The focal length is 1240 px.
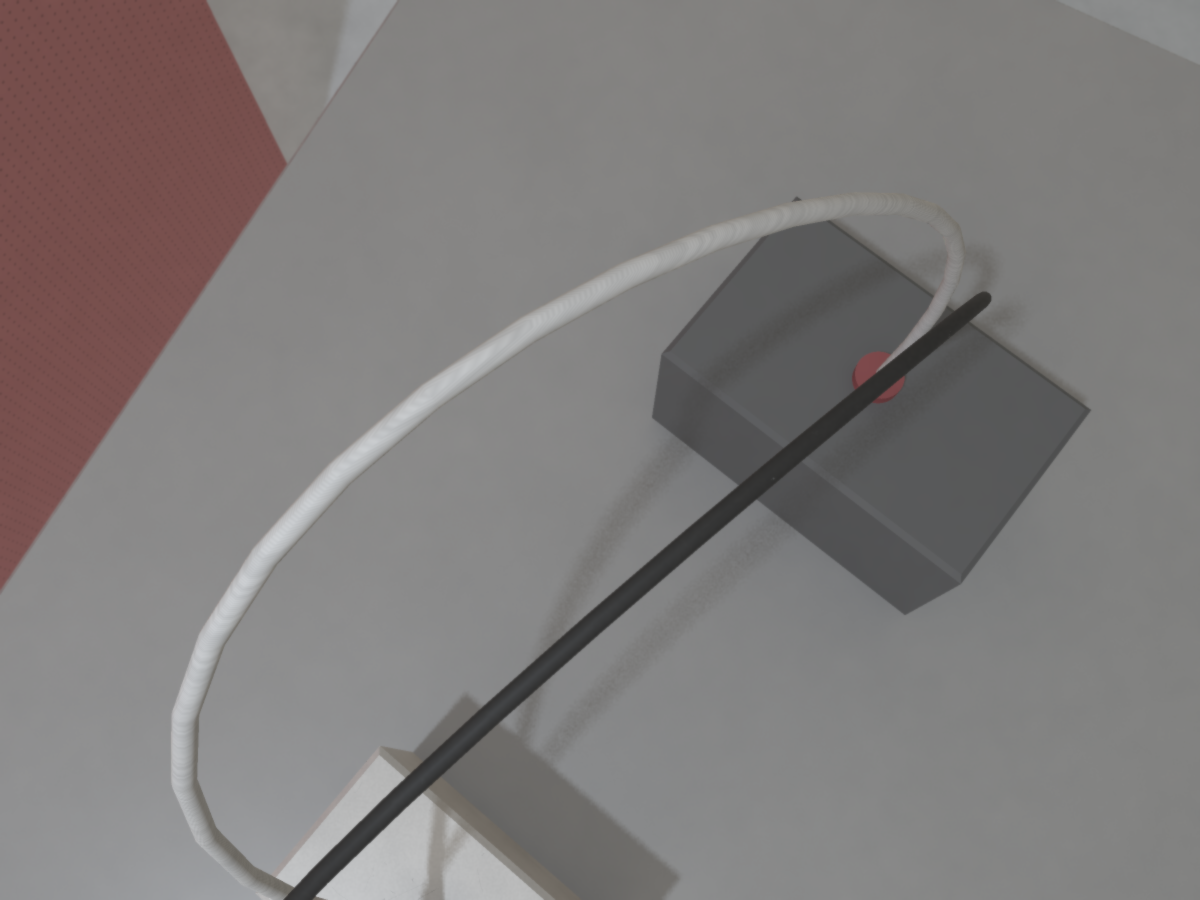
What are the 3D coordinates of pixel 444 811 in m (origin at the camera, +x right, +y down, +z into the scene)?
(-0.047, 0.110, 0.376)

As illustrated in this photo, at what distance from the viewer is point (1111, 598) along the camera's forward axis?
46.8cm

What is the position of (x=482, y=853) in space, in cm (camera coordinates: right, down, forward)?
(-3.5, 12.1, 37.3)

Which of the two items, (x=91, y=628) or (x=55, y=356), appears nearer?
(x=91, y=628)

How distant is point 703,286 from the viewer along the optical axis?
501 mm

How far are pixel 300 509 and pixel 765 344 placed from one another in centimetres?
25.5

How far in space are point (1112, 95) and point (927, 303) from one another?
0.599 ft

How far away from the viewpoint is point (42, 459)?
1124 mm

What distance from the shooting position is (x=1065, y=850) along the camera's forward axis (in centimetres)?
44.4

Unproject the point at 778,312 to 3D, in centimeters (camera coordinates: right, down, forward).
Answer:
(6.0, -4.6, 41.5)

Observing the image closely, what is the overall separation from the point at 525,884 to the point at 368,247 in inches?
10.30

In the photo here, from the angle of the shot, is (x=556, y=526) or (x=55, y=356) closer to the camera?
(x=556, y=526)

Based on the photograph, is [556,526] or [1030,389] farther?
[556,526]

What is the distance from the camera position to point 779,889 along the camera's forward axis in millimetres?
441

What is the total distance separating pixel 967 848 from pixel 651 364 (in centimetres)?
21.4

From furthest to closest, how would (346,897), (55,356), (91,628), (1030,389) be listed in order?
1. (55,356)
2. (91,628)
3. (1030,389)
4. (346,897)

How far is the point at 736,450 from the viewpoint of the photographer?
0.443m

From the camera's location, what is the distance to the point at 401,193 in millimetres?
511

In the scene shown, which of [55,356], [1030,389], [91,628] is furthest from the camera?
[55,356]

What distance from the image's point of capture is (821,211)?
0.720 feet

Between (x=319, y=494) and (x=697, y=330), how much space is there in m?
0.249

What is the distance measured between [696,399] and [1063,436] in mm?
121

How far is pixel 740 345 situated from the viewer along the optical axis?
0.412 meters
